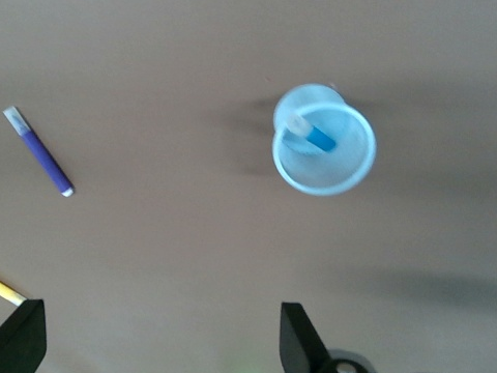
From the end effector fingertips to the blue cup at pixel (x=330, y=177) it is 28.7 cm.
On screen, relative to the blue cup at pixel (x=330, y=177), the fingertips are lower.
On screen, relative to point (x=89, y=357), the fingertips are higher.
